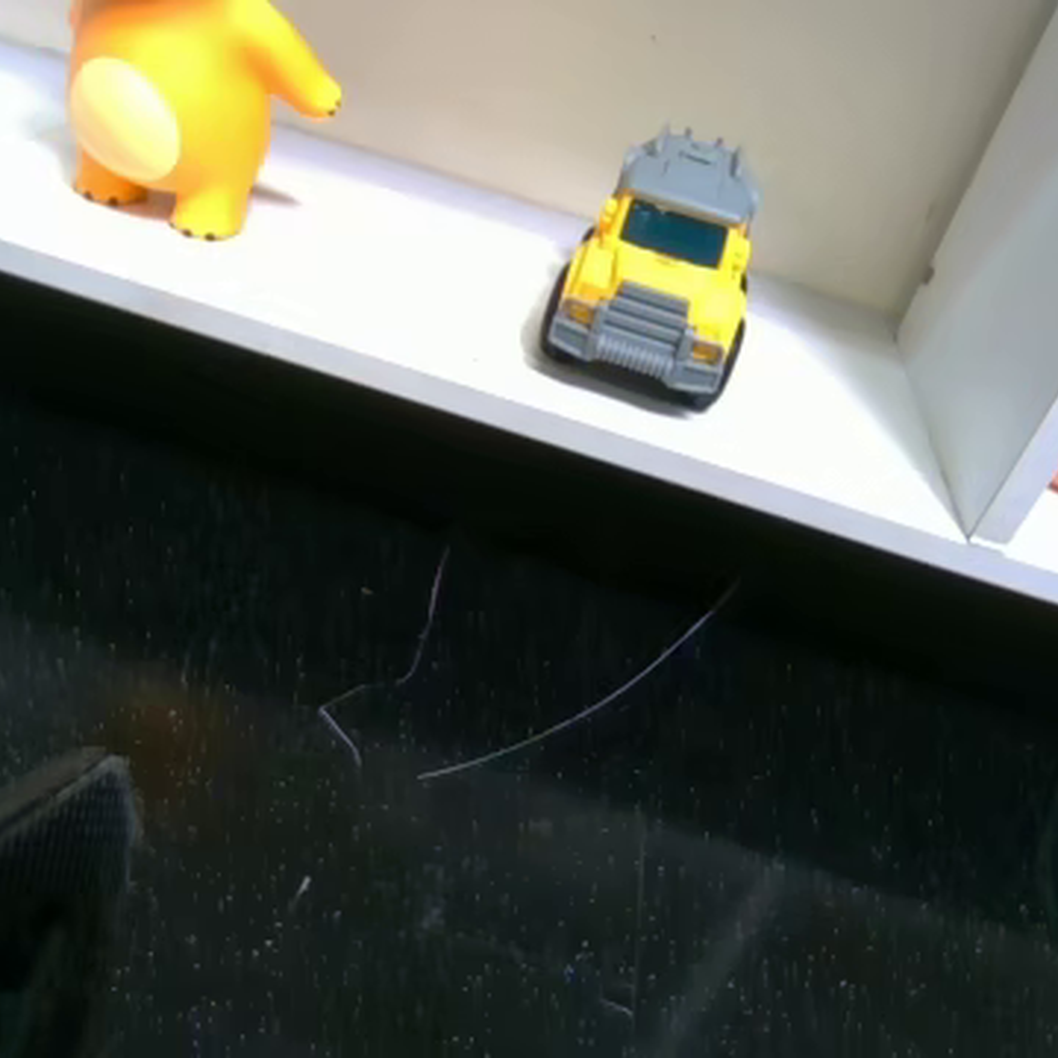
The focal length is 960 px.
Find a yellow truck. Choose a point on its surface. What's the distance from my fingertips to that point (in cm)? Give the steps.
Where the fingertips would meet: pixel (534, 883), depth ≈ 9.6 cm
Yellow truck: pixel (648, 312), depth ≈ 29.1 cm
Ahead = object depth - fingertip depth = 29.1 - 9.6 = 19.5 cm
Right of the fingertips ≈ 3.5 cm
Down from the fingertips ≈ -10.2 cm
Distance = √(ahead² + right² + down²) = √(19.5² + 3.5² + (-10.2)²) = 22.3 cm
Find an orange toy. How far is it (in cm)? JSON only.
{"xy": [183, 63], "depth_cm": 30.3}
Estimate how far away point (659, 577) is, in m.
0.401
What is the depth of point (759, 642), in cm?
38.1
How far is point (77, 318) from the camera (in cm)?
45.3
